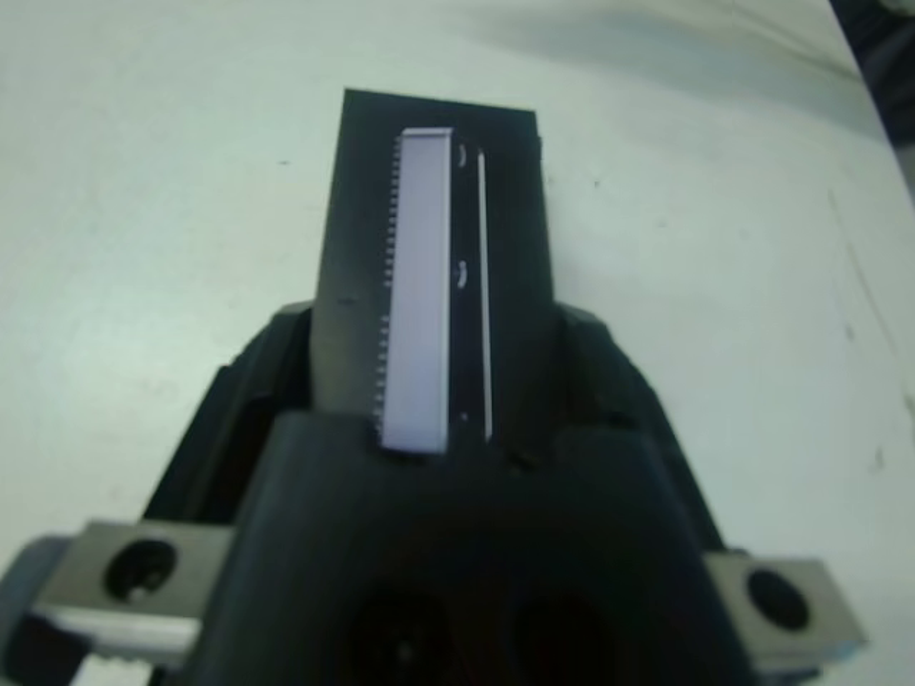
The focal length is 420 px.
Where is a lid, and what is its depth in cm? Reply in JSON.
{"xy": [438, 277], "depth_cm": 10.0}
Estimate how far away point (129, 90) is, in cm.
16.0
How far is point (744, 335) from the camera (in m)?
0.159
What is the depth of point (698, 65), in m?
0.215
